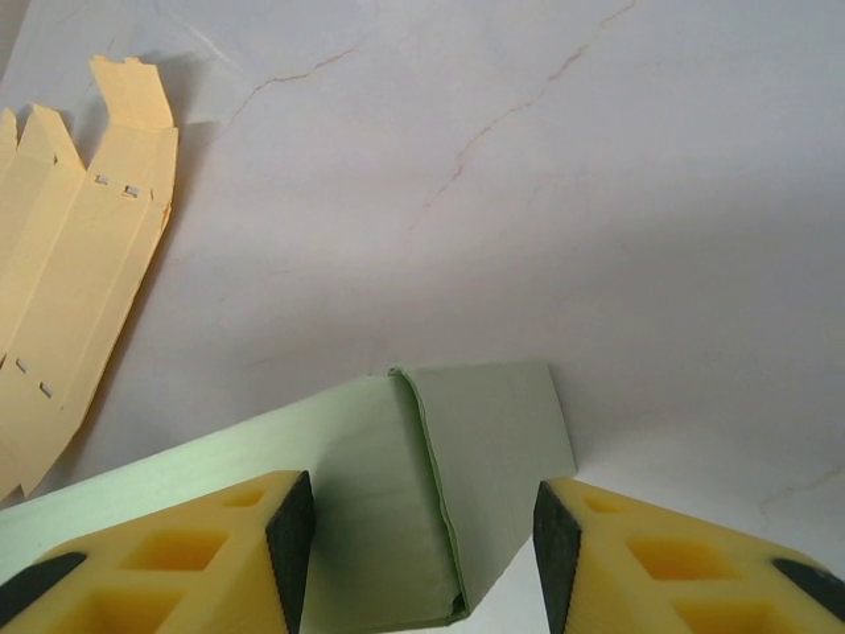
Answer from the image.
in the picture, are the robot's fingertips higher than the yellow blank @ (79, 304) No.
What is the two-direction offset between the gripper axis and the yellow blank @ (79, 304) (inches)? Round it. 9 inches to the left, then 3 inches down.
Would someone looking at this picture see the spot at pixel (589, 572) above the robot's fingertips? No.
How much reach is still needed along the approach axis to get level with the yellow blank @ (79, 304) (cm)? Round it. 24 centimetres.
